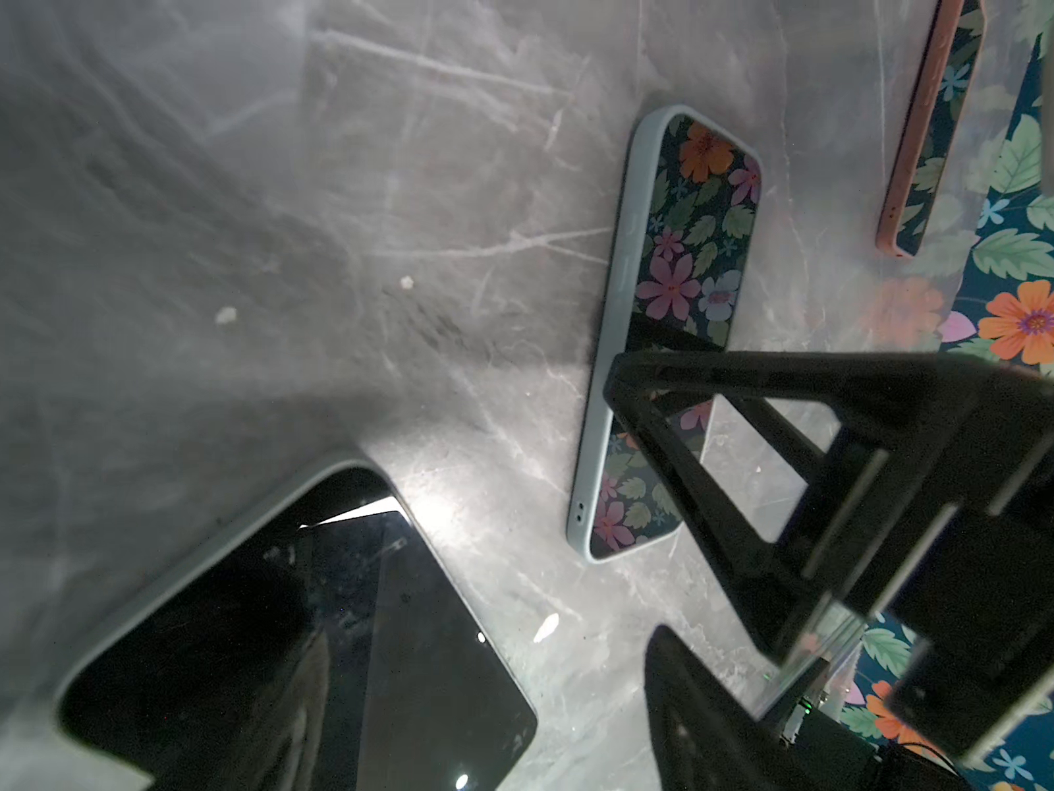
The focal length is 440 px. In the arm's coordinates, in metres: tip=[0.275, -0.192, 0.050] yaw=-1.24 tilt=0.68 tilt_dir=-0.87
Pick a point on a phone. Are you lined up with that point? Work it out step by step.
Phone: pixel (693, 176)
Going straight down, the gripper lands at: (417, 581)
Gap right in the image ≈ 0.105 m
Gap up in the image ≈ 0.106 m
Image right, in the arm's axes = (cos(yaw), sin(yaw)) = (cos(-1.24), sin(-1.24)) = (0.325, -0.946)
Image up, in the arm's axes = (-sin(yaw), cos(yaw)) = (0.946, 0.325)
Move = gap right · image right + gap up · image up = 0.105 · (0.325, -0.946) + 0.106 · (0.946, 0.325) = (0.134, -0.065) m
Target = tip + move = (0.275, -0.192) + (0.134, -0.065) = (0.409, -0.257) m
Distance to move = √(0.134² + (-0.065)²) = 0.149 m
Lined up (within 0.02 m)? 0.149 ≥ 0.02, so no
